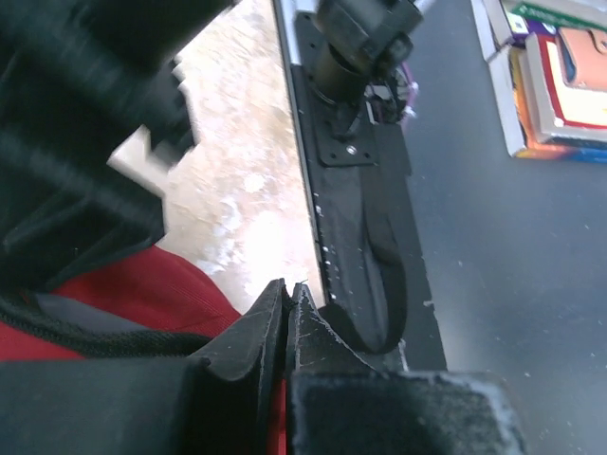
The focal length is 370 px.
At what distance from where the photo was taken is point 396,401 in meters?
0.032

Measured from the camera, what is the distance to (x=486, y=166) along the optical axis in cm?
46.9

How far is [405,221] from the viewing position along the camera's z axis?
1.349 feet

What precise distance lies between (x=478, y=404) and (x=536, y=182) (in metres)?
0.545

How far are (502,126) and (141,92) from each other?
1.664 ft

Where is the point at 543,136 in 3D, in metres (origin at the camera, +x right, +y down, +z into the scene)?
(0.294, -0.117, 0.459)

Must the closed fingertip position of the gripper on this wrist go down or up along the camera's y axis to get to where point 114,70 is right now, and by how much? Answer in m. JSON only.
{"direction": "up", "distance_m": 0.069}

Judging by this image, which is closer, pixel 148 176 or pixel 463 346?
pixel 148 176

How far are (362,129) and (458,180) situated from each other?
13.6 centimetres

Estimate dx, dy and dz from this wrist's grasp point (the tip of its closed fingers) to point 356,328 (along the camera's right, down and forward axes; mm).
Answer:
(54, 72, 217)

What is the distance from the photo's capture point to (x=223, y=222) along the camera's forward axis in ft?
1.167

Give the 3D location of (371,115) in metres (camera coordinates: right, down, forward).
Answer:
(0.072, -0.135, 0.432)

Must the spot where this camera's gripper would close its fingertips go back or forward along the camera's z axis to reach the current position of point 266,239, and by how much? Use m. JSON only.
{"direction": "forward", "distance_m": 0.216}

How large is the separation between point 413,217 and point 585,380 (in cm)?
28.0

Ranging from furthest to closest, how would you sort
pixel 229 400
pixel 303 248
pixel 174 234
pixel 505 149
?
pixel 505 149 > pixel 303 248 > pixel 174 234 > pixel 229 400

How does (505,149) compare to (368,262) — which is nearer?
(368,262)

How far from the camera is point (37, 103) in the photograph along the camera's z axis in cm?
9.8

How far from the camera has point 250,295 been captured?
34.6 cm

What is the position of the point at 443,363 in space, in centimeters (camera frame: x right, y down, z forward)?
(13.8, 13.7, 38.0)

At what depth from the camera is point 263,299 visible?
0.120 meters

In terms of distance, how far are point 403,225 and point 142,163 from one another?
0.274m

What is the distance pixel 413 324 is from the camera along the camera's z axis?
14.98 inches

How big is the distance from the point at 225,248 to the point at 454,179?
0.286 meters

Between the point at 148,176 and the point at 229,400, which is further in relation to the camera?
the point at 148,176

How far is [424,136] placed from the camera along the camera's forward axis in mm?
453

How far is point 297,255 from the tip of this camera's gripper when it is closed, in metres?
0.222

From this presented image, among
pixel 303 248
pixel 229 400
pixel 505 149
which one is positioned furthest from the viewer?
pixel 505 149
